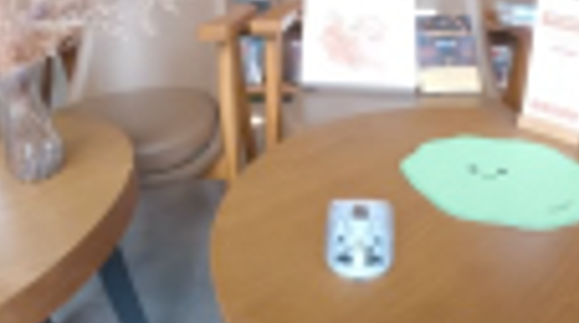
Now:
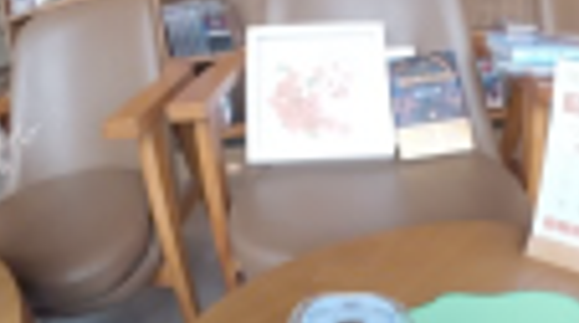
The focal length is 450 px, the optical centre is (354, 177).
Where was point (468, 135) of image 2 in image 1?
[476, 80]
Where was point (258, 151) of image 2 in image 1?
[309, 74]
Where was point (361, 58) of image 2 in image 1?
[395, 14]
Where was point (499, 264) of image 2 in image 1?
[499, 128]
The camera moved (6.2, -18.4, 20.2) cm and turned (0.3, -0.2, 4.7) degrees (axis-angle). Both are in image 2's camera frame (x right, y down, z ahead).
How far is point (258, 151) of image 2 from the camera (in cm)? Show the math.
In image 1: (309, 74)
Lens distortion: small
Without the rotation = (309, 74) rotated by (-0.3, 0.2, -4.7) degrees = (302, 80)
Parallax in y = 80 - 151 = -71 px
Pixels from centre = 80 - 177 = -97 px
Depth = (focal length · move down - pixels from centre · move ahead) / parallax = (450 · (-18.4) - (-97) · 20.2) / (-71) = (-8280 - (-1959.4)) / (-71) = -6320.6 / (-71) = 89.0 cm
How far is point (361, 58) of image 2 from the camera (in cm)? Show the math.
In image 1: (395, 14)
Lens distortion: too large to triangulate
Depth ≈ 92.9 cm
